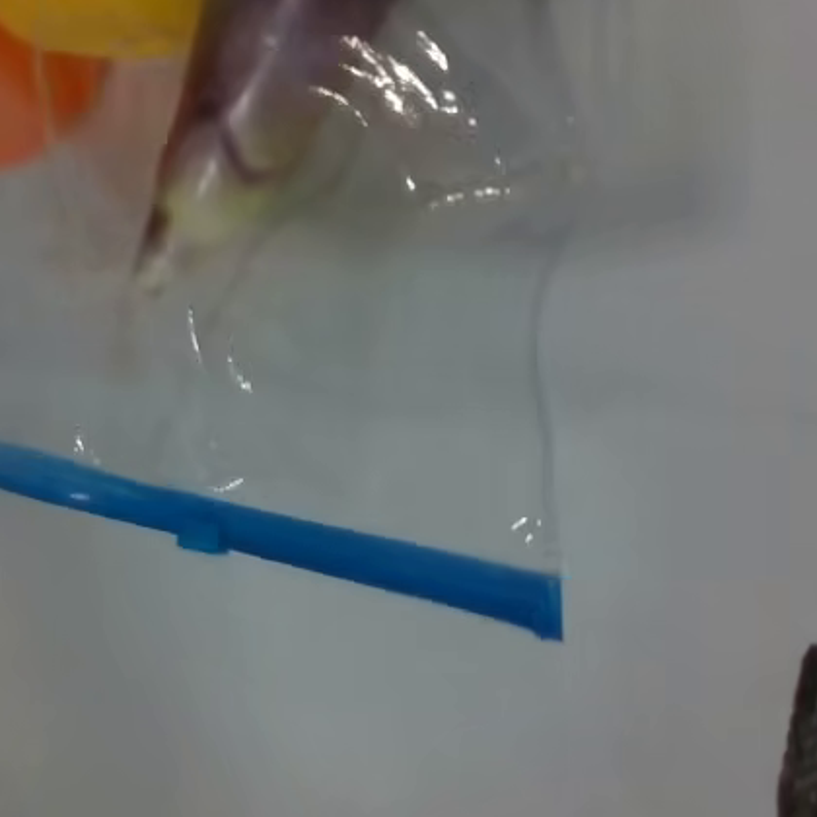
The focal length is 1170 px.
pointing line of jaws within 4 cm of the bag at pixel x=331, y=347
[A] Yes
[B] No
[A] Yes
How far does the TCP still need to travel forward to reach the level of the bag at pixel x=331, y=347?
[A] 10.2 cm
[B] 18.7 cm
[B] 18.7 cm
